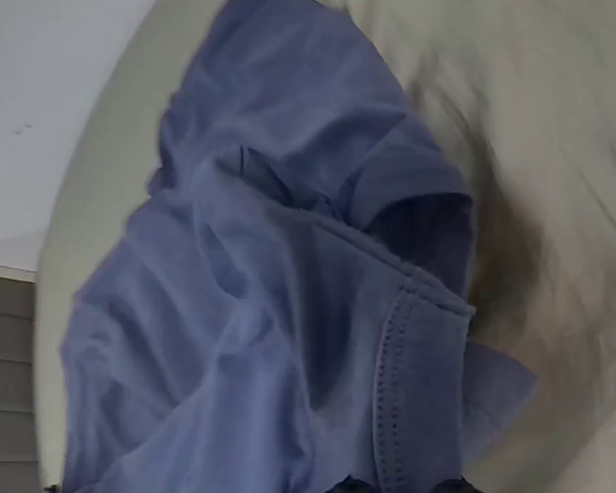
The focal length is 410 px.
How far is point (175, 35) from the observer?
49.8cm

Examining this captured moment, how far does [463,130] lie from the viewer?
15.2cm

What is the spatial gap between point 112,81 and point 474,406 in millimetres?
935

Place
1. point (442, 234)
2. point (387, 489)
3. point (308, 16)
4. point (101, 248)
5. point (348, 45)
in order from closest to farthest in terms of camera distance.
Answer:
1. point (387, 489)
2. point (442, 234)
3. point (348, 45)
4. point (308, 16)
5. point (101, 248)

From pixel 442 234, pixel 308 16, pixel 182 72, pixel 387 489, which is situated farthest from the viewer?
pixel 182 72

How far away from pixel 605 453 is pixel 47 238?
1254 mm

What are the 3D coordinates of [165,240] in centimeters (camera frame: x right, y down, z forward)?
(-10.6, -0.6, 29.8)

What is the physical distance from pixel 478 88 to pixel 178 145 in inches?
9.75

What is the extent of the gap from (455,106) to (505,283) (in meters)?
0.078

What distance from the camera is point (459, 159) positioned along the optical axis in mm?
151

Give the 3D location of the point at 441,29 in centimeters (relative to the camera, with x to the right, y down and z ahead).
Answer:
(5.8, -10.6, 17.3)

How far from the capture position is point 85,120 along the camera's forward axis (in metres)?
0.968

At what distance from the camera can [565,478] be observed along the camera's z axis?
0.314ft

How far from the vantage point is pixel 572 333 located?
0.350 feet

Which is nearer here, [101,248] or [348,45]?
[348,45]

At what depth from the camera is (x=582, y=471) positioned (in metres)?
0.093

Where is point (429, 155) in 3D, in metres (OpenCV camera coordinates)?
(0.045, -0.035, 0.148)

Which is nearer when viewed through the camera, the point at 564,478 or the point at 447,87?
the point at 564,478

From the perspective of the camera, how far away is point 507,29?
14.7cm

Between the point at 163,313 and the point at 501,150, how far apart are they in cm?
24.7

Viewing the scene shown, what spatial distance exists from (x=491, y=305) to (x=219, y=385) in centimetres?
14.4

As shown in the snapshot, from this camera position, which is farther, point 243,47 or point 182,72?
point 182,72

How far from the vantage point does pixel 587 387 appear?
99mm
